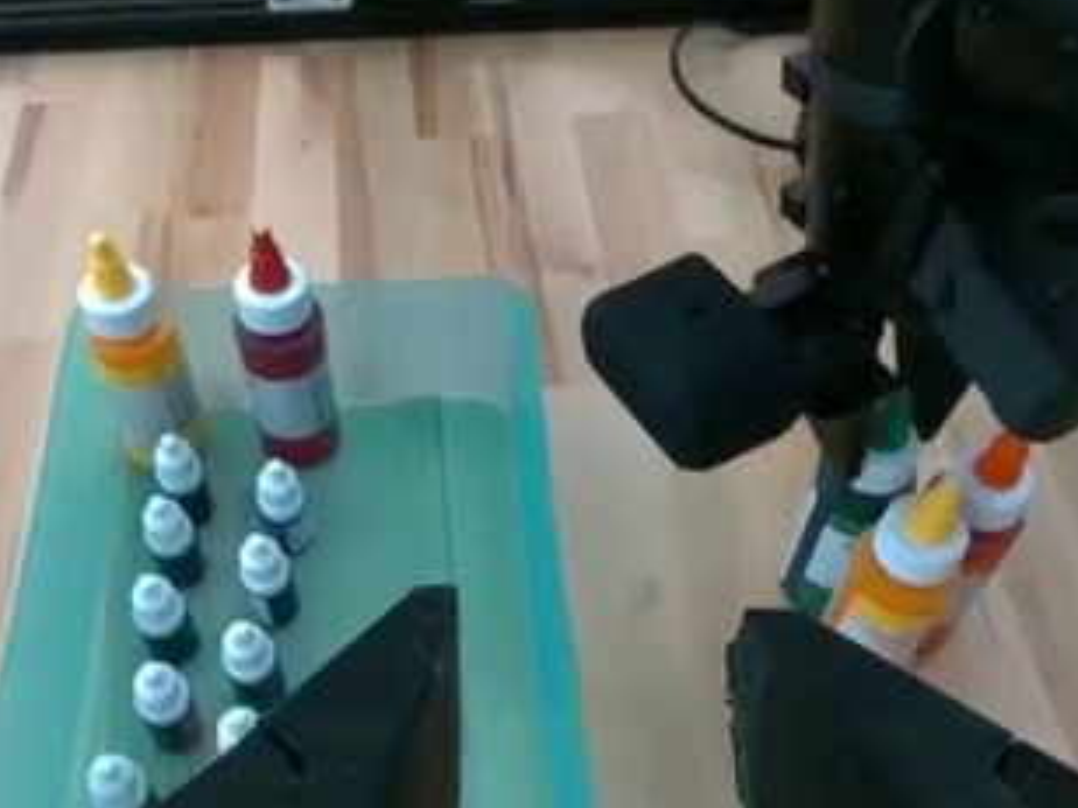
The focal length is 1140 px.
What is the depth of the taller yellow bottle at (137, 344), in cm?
41.5
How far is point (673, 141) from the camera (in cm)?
62.8
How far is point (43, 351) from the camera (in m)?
0.525
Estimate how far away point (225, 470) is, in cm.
48.6
